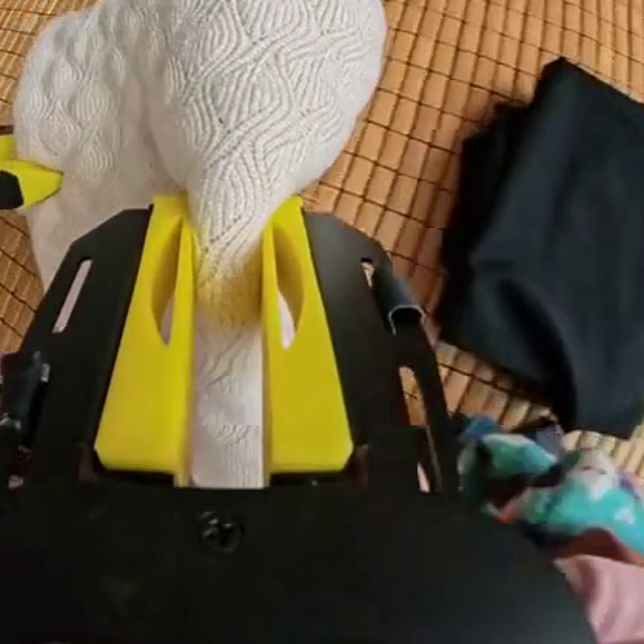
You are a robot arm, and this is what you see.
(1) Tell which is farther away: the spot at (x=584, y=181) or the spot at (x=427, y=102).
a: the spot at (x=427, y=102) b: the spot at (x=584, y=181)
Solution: a
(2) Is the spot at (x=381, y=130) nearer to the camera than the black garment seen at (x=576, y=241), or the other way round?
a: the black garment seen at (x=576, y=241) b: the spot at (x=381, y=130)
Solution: a
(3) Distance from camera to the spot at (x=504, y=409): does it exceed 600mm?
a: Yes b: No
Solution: b
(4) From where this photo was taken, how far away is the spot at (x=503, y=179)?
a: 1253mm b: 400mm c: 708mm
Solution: b
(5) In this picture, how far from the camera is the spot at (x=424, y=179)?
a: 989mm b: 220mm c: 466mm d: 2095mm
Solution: c
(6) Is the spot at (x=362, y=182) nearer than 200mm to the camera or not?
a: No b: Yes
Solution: a
